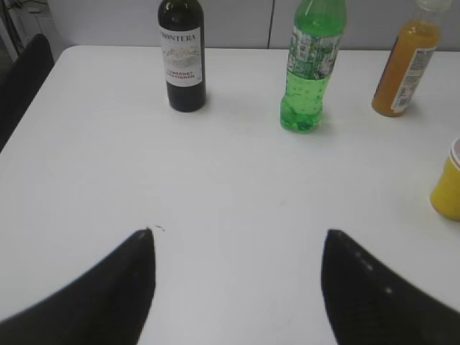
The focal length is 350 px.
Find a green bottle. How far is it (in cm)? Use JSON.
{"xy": [311, 68], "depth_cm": 44.0}
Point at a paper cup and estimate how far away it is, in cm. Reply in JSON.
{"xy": [448, 190], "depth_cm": 40.0}
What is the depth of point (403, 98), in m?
0.520
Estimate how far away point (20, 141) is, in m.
0.483
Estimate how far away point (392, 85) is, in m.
0.515
